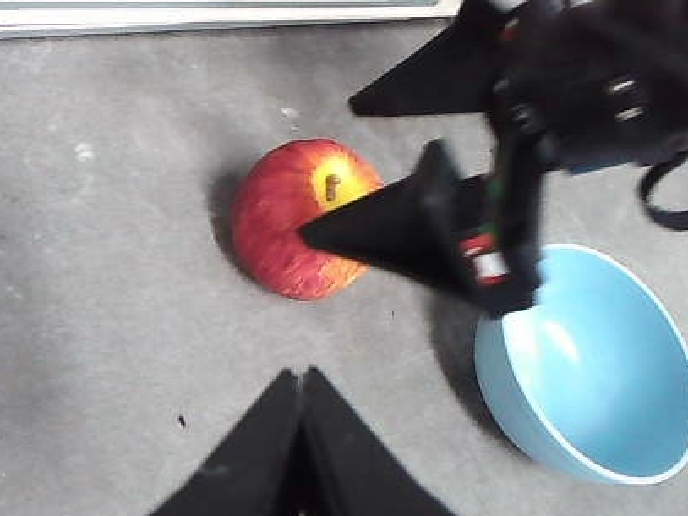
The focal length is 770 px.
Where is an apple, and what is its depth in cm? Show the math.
Pixel: (301, 178)
Edges: (288, 297), (317, 139)
Size in pixels = √((317 - 288)² + (297 - 139)²) = 161 px
True size ≈ 7.6 cm
Depth = focal length × true size / size in pixels = 770 × 7.6 / 161 = 36.3 cm
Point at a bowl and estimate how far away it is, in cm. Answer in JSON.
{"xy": [587, 379], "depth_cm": 42.6}
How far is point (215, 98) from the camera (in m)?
0.426
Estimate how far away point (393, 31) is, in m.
0.522
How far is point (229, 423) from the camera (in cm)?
33.8
